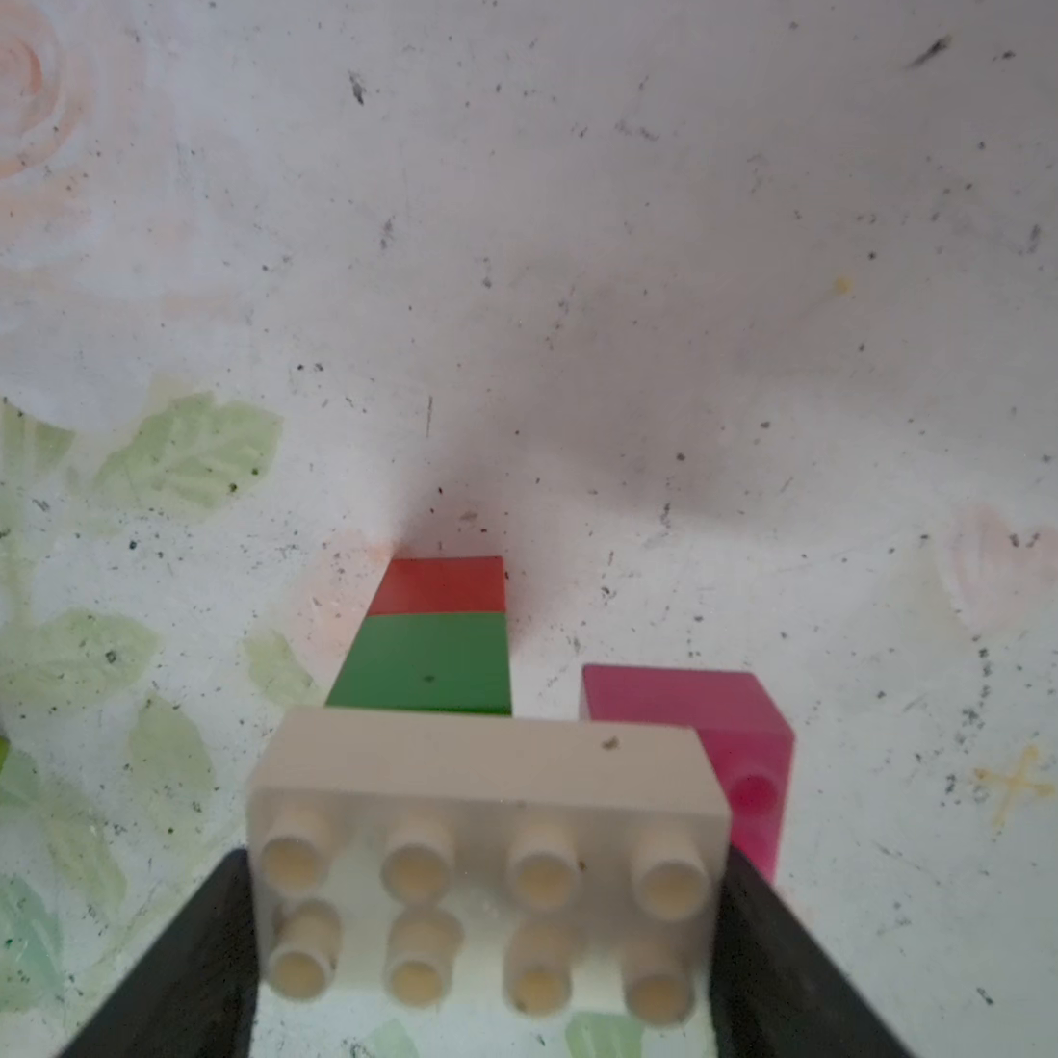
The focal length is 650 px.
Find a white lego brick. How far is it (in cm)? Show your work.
Location: (477, 859)
Edge pixels: (249, 846), (720, 879)
Apparent size = √((720 - 249)² + (879 - 846)²) = 472 px
Real size ≈ 6.0 cm
Depth = focal length × real size / apparent size = 650 × 6.0 / 472 = 8.3 cm
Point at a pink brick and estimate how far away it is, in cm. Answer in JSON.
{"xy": [761, 775], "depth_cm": 11.0}
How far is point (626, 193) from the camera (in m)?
0.16
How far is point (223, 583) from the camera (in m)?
0.18
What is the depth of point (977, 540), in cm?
17.9
